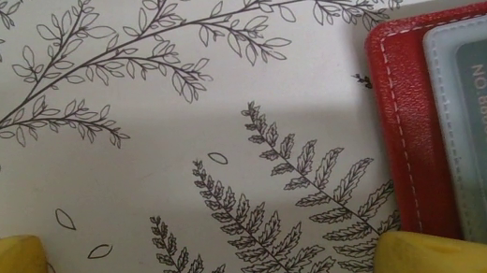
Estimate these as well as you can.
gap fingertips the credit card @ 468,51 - 7.4 cm
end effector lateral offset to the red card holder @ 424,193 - 4.8 cm to the right
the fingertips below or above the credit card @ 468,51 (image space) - below
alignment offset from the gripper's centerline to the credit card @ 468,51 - 5.5 cm to the right, 4.9 cm up
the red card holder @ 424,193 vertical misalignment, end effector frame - 1.7 cm up
